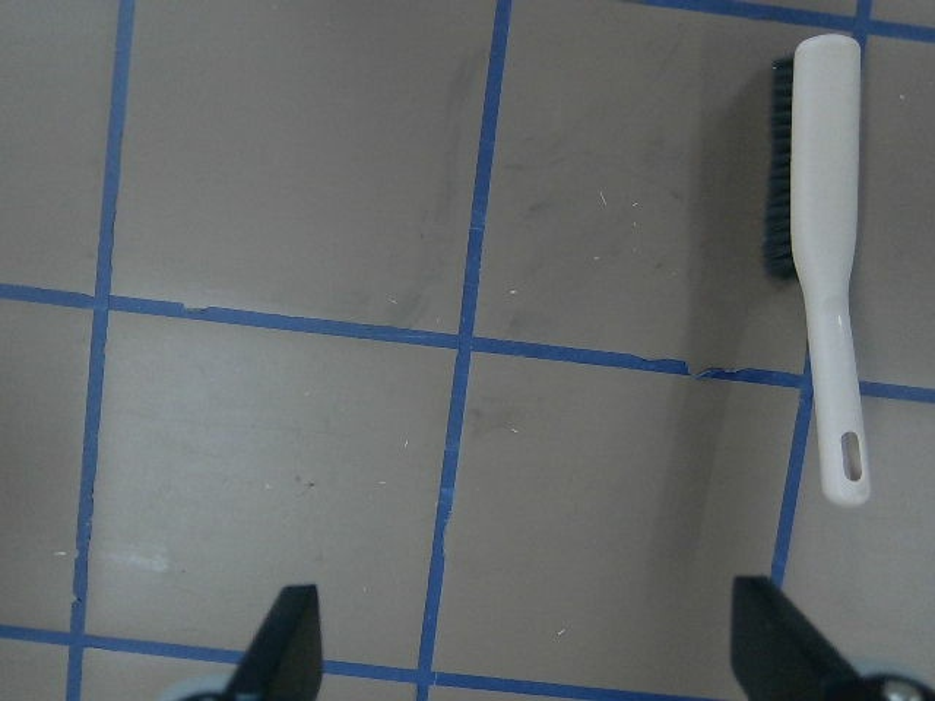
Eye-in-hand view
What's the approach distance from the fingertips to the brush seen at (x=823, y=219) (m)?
That'd be 0.256 meters.
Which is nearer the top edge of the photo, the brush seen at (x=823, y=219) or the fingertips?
The brush seen at (x=823, y=219) is nearer the top of the photo than the fingertips.
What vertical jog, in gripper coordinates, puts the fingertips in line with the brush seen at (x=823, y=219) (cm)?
You'd move 11.1 centimeters up.
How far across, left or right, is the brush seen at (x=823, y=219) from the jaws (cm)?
That's 19.5 centimeters to the right.
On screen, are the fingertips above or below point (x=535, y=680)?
In the picture, the fingertips are above point (x=535, y=680).
